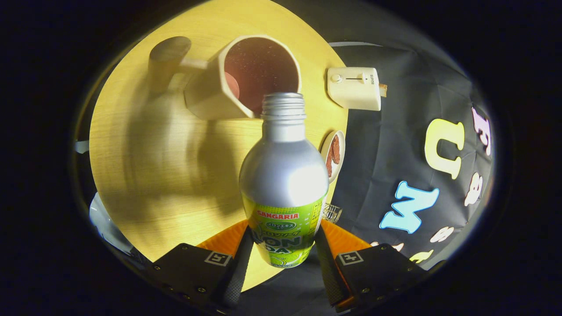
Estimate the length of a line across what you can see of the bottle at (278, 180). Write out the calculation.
Real span: about 5.9 cm
Edges: (240, 191), (326, 168)
Apparent span = sqrt((326 - 240)^2 + (191 - 168)^2) = 89 px
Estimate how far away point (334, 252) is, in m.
0.08
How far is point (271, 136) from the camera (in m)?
0.09
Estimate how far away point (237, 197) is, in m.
0.23
